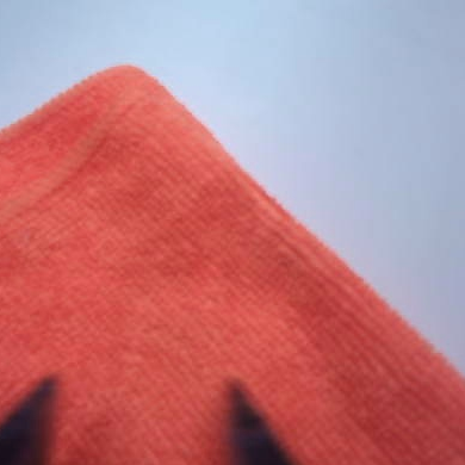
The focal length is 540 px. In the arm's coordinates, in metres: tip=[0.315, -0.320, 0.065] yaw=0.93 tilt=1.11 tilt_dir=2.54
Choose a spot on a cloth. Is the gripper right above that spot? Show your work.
Cloth: pixel (134, 289)
Going straight down, the gripper lands at: (157, 430)
Error right in the picture ~ -0.008 m
Error up in the picture ~ 0.032 m
Picture right, in the arm's axes = (cos(yaw), sin(yaw)) = (cos(0.93), sin(0.93)) = (0.598, 0.802)
Picture up, in the arm's axes = (-sin(yaw), cos(yaw)) = (-0.802, 0.598)
Move = error right * picture right + error up * picture up = -0.008 * (0.598, 0.802) + 0.032 * (-0.802, 0.598) = (-0.030, 0.013) m
Goal = tip + move = (0.315, -0.320) + (-0.030, 0.013) = (0.285, -0.307) m
Length of the move = sqrt((-0.030)**2 + 0.013**2) = 0.033 m
Lined up (within 0.02 m)? 0.033 >= 0.02, so no
